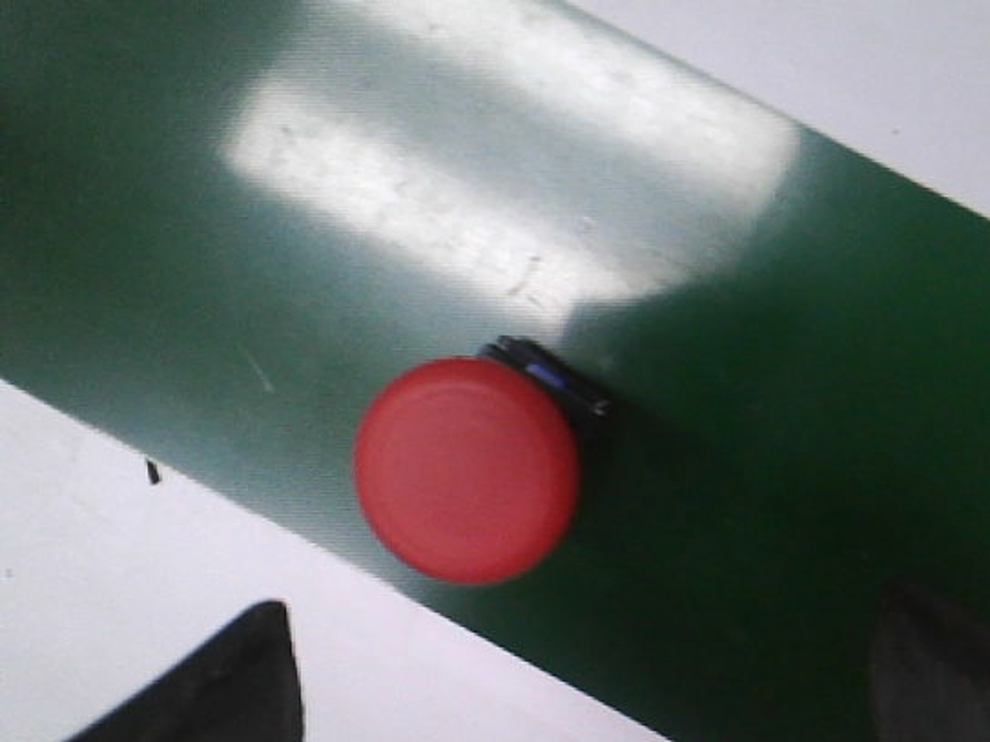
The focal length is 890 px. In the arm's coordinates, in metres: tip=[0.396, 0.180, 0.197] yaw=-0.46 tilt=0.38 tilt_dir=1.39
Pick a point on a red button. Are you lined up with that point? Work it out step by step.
Red button: pixel (467, 460)
Spot straight below the gripper: (635, 547)
Gap right in the image ≈ -0.023 m
Gap up in the image ≈ 0.026 m
Image right, in the arm's axes = (cos(yaw), sin(yaw)) = (cos(-0.46), sin(-0.46)) = (0.896, -0.444)
Image up, in the arm's axes = (-sin(yaw), cos(yaw)) = (0.444, 0.896)
Move = gap right · image right + gap up · image up = -0.023 · (0.896, -0.444) + 0.026 · (0.444, 0.896) = (-0.009, 0.034) m
Target = tip + move = (0.396, 0.180) + (-0.009, 0.034) = (0.387, 0.214) m
Length of the move = √((-0.009)² + 0.034²) = 0.035 m
Lined up (within 0.02 m)? 0.035 ≥ 0.02, so no
